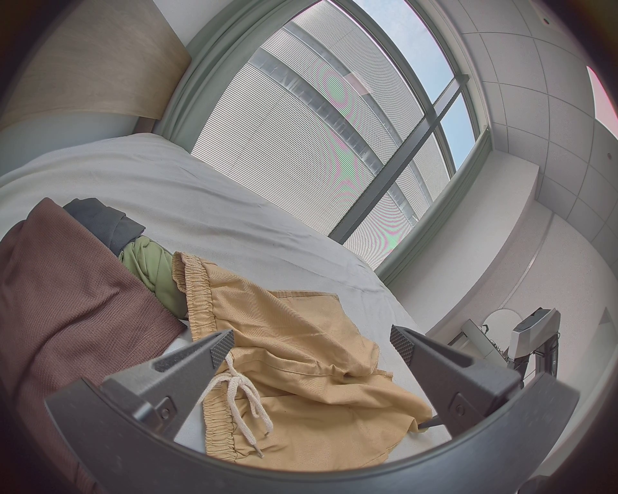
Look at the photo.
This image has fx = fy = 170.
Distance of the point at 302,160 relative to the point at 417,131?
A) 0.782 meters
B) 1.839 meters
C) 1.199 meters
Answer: C
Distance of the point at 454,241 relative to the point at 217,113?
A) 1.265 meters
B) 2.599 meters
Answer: B
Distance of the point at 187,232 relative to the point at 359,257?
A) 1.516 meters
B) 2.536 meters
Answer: A
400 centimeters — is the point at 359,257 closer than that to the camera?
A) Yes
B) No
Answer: A
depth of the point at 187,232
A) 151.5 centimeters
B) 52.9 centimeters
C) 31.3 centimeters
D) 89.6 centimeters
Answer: C
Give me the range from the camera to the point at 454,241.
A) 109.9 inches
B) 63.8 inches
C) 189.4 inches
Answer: B
